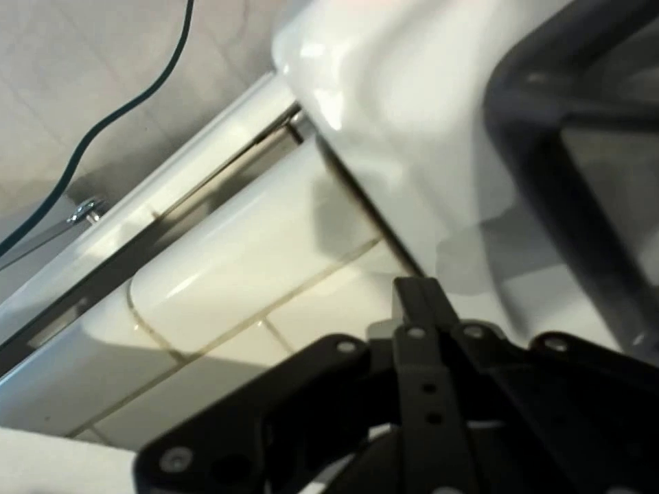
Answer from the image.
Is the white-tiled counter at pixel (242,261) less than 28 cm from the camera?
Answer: Yes.
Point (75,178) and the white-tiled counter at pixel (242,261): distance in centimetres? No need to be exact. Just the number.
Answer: 130
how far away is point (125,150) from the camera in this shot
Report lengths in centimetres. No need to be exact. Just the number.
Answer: 126
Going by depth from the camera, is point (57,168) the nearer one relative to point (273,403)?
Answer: No.
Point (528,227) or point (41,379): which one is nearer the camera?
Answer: point (528,227)
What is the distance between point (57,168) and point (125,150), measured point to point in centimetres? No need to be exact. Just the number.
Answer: 22
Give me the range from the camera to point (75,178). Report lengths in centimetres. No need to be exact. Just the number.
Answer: 132
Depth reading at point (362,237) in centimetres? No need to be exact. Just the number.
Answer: 19
